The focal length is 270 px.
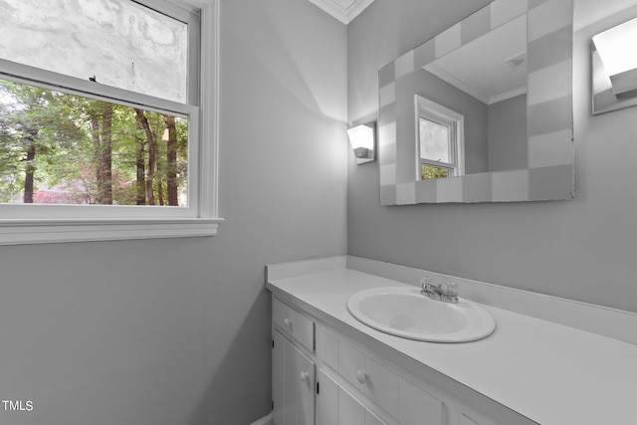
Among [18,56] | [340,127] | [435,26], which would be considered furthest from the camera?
[340,127]

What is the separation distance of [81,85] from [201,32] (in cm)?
60

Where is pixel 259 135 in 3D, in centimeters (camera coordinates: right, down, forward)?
(-33, -43, 152)

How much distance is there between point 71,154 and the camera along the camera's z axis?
1.10m

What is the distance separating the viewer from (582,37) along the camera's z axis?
93 cm

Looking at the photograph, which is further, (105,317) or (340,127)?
(340,127)

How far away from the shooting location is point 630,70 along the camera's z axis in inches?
32.1

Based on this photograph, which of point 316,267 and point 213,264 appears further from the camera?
point 316,267

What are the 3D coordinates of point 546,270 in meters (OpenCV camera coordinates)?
(0.85, 0.22, 1.01)

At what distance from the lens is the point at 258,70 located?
1.52 meters

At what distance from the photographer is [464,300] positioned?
3.93 ft

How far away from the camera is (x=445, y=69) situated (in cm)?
131

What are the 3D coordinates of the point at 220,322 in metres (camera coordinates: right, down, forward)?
(-0.50, 0.57, 1.39)

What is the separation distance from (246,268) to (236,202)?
358mm

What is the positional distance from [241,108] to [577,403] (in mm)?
1626

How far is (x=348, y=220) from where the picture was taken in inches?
74.9

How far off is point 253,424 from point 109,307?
3.21ft

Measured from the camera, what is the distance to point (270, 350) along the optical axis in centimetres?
154

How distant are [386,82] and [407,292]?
1.18 m

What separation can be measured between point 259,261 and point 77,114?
1024mm

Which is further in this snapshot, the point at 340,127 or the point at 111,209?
the point at 340,127

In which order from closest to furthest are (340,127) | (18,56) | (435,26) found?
1. (18,56)
2. (435,26)
3. (340,127)

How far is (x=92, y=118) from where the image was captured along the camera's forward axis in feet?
3.76
